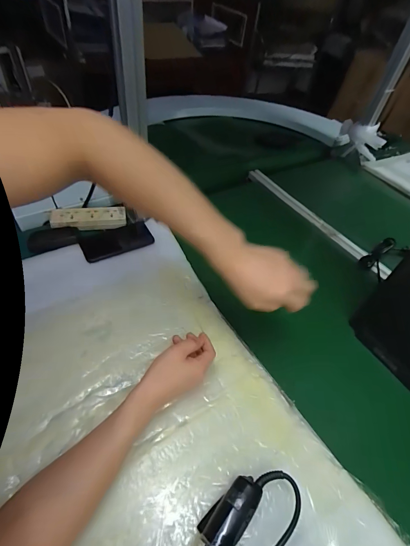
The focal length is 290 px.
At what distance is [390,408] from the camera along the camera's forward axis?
2.123 feet

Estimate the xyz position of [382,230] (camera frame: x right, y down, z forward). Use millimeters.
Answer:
(584, -139, 966)

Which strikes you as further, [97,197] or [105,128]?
[97,197]

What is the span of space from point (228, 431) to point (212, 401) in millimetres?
50

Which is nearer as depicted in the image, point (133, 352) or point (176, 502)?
point (176, 502)

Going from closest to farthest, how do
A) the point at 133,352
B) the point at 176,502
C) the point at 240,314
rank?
the point at 176,502 → the point at 133,352 → the point at 240,314

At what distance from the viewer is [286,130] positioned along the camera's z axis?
129.6 cm

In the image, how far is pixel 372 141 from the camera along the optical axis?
1.029m

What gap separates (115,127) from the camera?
32.1 cm

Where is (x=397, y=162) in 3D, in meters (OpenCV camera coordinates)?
(0.756, -0.434, 1.154)

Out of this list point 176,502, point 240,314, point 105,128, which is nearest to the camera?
point 105,128

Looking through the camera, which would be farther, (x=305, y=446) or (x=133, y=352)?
(x=133, y=352)

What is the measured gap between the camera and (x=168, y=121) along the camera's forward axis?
1.232m

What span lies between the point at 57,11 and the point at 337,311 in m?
2.367

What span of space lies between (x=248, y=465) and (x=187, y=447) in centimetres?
9.0

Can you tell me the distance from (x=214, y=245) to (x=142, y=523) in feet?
1.192

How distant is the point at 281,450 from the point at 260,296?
0.770 feet

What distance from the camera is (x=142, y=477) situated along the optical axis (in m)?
0.398

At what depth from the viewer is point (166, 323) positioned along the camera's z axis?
0.560 metres

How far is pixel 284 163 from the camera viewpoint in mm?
1123

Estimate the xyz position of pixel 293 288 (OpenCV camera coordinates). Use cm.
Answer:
(12.4, 2.2, 41.2)

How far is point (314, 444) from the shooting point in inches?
17.38

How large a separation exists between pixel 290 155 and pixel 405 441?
3.283 ft
